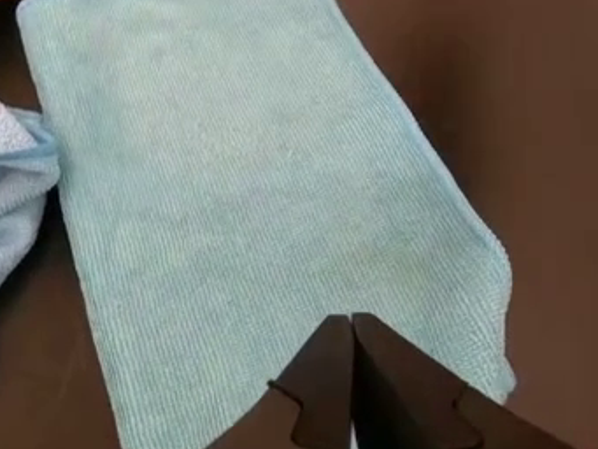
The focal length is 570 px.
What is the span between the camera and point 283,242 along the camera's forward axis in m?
0.23

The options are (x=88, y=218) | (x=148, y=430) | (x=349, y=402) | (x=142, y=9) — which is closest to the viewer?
(x=349, y=402)

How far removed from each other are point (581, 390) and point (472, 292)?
50 millimetres

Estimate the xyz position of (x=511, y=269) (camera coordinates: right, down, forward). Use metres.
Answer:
(0.082, 0.017, 0.218)

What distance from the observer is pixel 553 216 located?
0.744 ft

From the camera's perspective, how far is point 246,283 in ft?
0.75

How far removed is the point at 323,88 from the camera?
0.26 meters

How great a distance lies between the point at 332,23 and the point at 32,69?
15.2cm

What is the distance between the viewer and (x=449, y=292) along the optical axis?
0.707ft

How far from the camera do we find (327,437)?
60 mm

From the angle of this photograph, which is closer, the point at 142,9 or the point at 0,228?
the point at 0,228

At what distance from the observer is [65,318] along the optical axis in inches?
9.14

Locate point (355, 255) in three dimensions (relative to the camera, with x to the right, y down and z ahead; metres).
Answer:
(0.023, 0.013, 0.229)

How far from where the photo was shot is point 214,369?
0.21 metres

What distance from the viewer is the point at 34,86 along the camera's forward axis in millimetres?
291

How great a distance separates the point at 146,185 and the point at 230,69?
72mm

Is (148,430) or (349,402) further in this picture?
(148,430)

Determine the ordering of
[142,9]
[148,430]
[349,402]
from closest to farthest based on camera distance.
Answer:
[349,402] → [148,430] → [142,9]

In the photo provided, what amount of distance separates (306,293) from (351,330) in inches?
5.08

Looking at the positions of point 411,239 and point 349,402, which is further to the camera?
point 411,239

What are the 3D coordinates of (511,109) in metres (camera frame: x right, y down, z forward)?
(0.093, -0.050, 0.251)

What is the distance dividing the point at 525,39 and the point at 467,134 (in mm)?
60

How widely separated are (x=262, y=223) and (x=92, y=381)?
0.09m
